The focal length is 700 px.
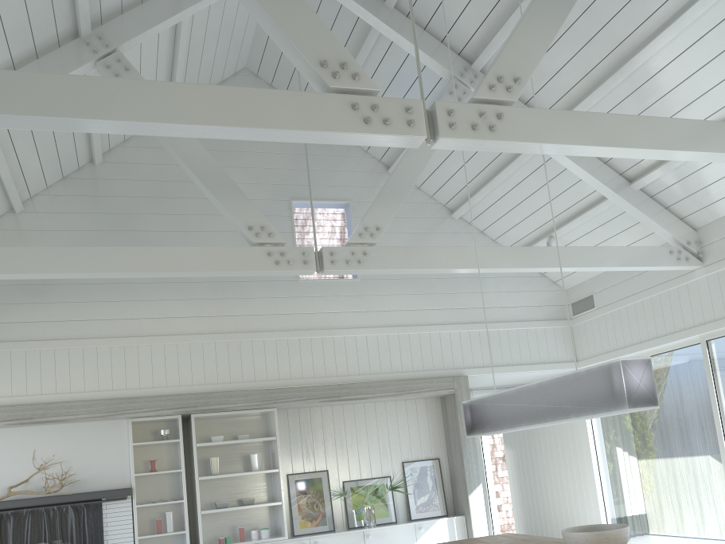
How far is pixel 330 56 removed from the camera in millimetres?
3694

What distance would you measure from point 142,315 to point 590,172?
483cm

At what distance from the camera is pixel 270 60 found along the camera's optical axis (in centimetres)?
845

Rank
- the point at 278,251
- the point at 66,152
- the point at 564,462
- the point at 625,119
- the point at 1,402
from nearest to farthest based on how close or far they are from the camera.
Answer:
the point at 625,119, the point at 278,251, the point at 1,402, the point at 66,152, the point at 564,462

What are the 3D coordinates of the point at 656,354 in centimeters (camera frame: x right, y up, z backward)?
(330, -93, -781)

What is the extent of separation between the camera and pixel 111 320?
7421 millimetres

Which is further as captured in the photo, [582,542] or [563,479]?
[563,479]

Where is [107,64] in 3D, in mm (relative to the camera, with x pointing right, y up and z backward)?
(-2008, 1621, -5769)

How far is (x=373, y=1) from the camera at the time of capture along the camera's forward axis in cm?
679

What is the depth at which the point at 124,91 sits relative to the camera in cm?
329

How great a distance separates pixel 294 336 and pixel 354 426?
4.36 feet

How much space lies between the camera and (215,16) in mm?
7237

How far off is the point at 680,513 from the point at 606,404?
15.0 ft

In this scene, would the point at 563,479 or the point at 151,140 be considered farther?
the point at 563,479

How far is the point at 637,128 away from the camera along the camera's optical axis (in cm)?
421

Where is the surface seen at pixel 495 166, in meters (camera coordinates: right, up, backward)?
(1.48, 1.15, -8.02)

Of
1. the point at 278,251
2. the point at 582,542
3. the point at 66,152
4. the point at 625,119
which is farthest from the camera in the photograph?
the point at 66,152

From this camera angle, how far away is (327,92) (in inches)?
145

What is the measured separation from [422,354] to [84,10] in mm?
4990

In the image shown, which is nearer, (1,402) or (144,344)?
(1,402)

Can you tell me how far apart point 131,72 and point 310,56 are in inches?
108

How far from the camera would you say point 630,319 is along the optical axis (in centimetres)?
814

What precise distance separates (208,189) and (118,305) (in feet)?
8.00
